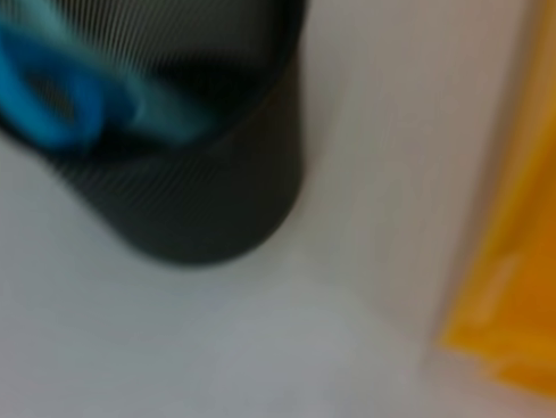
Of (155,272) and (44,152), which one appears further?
(155,272)

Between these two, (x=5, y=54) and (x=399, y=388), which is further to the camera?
(x=399, y=388)

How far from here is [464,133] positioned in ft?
0.833

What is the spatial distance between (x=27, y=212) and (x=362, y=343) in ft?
0.426

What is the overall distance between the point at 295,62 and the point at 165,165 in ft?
0.127

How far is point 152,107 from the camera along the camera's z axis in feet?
0.645

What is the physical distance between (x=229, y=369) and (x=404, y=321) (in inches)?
2.43

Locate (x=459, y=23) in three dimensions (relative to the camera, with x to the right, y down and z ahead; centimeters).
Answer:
(7.0, -7.1, 26.7)

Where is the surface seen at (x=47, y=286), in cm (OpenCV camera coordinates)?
(-8.2, 2.8, 24.5)

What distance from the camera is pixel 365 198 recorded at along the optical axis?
24.9 cm

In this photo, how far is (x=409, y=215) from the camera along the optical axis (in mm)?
246

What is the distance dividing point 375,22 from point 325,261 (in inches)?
3.79

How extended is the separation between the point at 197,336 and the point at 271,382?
30 millimetres

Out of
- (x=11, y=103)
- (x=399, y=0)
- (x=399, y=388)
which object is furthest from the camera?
(x=399, y=0)

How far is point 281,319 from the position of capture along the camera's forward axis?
9.37 inches

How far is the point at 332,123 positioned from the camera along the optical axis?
10.14 inches

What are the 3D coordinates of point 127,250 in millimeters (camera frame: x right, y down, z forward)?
(-54, 15, 247)

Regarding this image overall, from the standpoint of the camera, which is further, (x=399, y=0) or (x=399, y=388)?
(x=399, y=0)

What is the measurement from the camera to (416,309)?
0.778 feet

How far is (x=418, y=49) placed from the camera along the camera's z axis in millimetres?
264

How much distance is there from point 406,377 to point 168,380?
3.14 inches

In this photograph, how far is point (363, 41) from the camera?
0.266 meters

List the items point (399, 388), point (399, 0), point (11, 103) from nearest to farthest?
point (11, 103), point (399, 388), point (399, 0)
